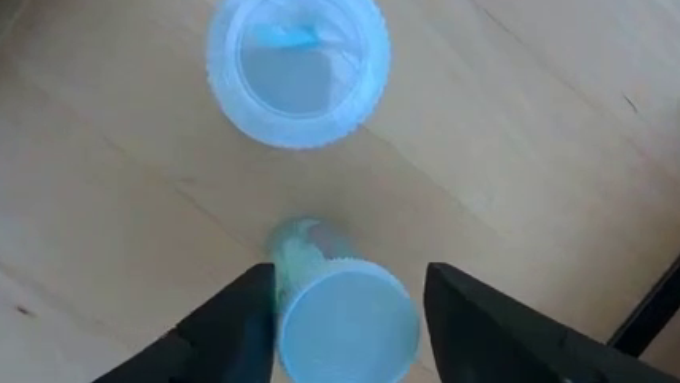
which nearer the point at (186, 35) vs the greenish medicine bottle near (340, 334) ... the greenish medicine bottle near (340, 334)
3D distance between the point at (289, 304) and the point at (534, 353) ... 0.041 m
more distant: the point at (534, 353) or the point at (10, 367) ... the point at (10, 367)
farther of the point at (5, 156) and the point at (289, 304) ... the point at (5, 156)
camera-to-point at (34, 142) distance ... 0.138 m
measured depth of the point at (54, 194) ... 0.140 m
range the greenish medicine bottle near (340, 334) to the point at (186, 35) ... 0.094 m
